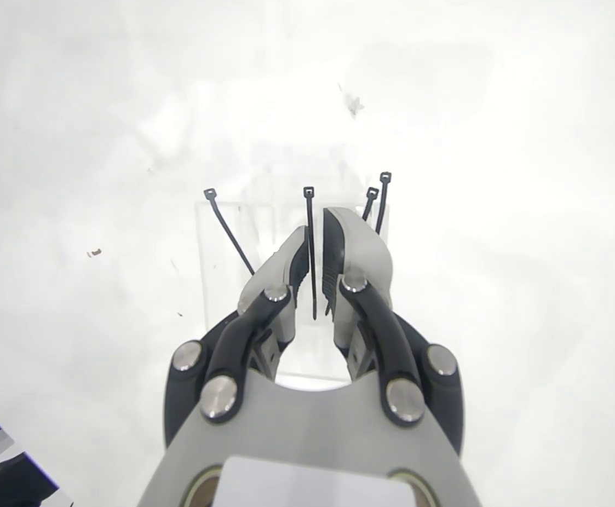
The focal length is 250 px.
Let me know the depth of the spot at pixel (576, 247). [mm] Return JSON.
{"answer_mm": 136}

depth from camera for the spot at pixel (487, 119)
[mm] Return JSON.
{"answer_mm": 123}

If I drew a straight line from the spot at pixel (82, 428) to the spot at pixel (150, 407), how long would it be? [mm] Return JSON.
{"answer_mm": 72}

